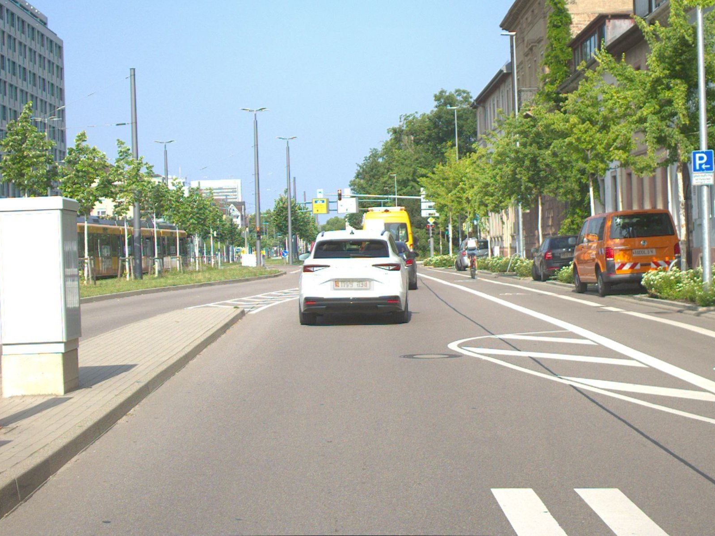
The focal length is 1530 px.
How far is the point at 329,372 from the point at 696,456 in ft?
23.7

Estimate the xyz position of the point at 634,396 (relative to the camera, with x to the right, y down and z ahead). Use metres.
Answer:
(2.67, 1.24, 14.78)

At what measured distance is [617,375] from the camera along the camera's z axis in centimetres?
1682

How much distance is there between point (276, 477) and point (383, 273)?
1475 centimetres

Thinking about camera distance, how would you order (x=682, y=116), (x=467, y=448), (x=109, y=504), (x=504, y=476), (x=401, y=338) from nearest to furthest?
(x=109, y=504) → (x=504, y=476) → (x=467, y=448) → (x=401, y=338) → (x=682, y=116)

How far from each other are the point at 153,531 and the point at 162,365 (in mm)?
9133

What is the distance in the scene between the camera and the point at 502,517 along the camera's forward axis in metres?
8.59

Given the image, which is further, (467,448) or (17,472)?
(467,448)

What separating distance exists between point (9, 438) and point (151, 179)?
181 ft

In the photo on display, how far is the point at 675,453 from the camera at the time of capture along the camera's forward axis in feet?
37.1

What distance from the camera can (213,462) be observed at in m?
10.6

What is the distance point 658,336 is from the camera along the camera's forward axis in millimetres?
22535

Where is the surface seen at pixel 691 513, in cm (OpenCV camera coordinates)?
(190, 139, 872)

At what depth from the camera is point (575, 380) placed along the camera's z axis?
16.3 metres

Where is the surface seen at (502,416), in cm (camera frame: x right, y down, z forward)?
(126, 128, 1329)

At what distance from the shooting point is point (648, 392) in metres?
15.2

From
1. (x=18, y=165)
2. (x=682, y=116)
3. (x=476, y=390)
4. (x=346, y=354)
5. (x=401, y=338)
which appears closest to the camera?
(x=476, y=390)

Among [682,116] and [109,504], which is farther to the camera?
[682,116]

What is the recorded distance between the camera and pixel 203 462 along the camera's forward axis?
10.7m

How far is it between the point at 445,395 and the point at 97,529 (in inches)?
278

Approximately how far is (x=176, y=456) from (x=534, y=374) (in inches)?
270

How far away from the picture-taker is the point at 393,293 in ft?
80.8

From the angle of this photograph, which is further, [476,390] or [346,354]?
[346,354]
